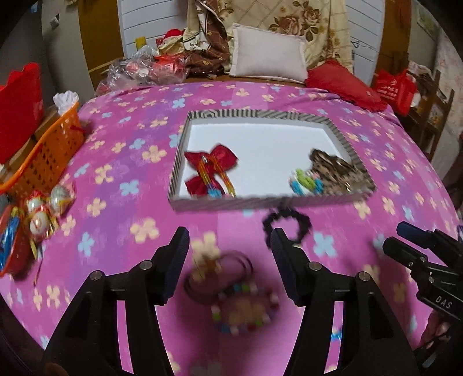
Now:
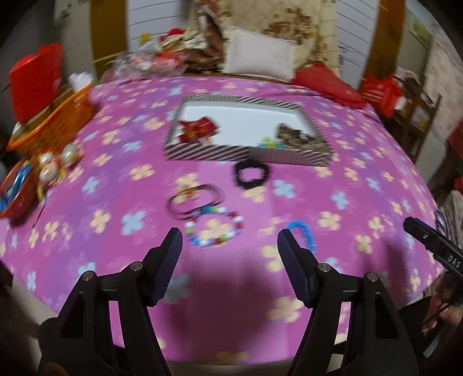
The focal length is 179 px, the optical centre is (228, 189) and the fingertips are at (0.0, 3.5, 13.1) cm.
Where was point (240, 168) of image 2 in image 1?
[269, 221]
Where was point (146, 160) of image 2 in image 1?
[147, 211]
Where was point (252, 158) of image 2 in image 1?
[286, 208]
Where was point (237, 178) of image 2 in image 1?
[267, 238]
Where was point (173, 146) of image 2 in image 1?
[184, 199]
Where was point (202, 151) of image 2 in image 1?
[221, 204]
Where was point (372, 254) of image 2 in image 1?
[406, 303]
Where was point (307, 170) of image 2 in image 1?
[346, 212]
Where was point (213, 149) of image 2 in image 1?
[236, 203]
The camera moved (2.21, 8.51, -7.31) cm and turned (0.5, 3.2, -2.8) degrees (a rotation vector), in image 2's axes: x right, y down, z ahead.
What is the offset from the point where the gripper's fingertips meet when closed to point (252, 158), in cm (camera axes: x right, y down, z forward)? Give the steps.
In image 1: (286, 208)
Lens distortion: small
Without the rotation = (286, 208) rotated by (-0.5, -3.2, 2.8) degrees = (274, 212)
Disparity in y = 212 - 158 = 54 px
Pixels from centre = 212 - 189 = 23 px
Depth = (focal length · move down - pixels from centre · move ahead) / disparity = (179 · 8.51 - 23 · (-7.31)) / 54 = (1523.29 - (-168.13)) / 54 = 1691.42 / 54 = 31.3 cm
Right of the camera = (x - centre x) · depth / focal length = (252 - 228) · 31.3 / 179 = 4.2 cm
Down from the camera = (y - centre y) · depth / focal length = (158 - 189) · 31.3 / 179 = -5.4 cm
From the fingertips = (right, down, depth) - fingertips = (4.2, -5.4, 31.3) - (0.0, 3.5, 13.1) = (4.2, -8.9, 18.2) cm
Between the fingers? no
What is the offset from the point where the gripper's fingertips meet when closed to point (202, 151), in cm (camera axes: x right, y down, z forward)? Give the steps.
In image 1: (221, 204)
Lens distortion: small
Without the rotation = (221, 204) rotated by (-0.5, -3.2, 2.8) degrees = (210, 205)
Disparity in y = 205 - 151 = 54 px
Pixels from centre = 205 - 189 = 16 px
Depth = (focal length · move down - pixels from centre · move ahead) / disparity = (179 · 8.51 - 16 · (-7.31)) / 54 = (1523.29 - (-116.96)) / 54 = 1640.25 / 54 = 30.4 cm
Right of the camera ≈ -4.7 cm
Down from the camera ≈ -6.6 cm
From the fingertips = (right, down, depth) - fingertips = (-4.7, -6.6, 30.4) - (0.0, 3.5, 13.1) = (-4.7, -10.1, 17.3) cm
Between the fingers? no
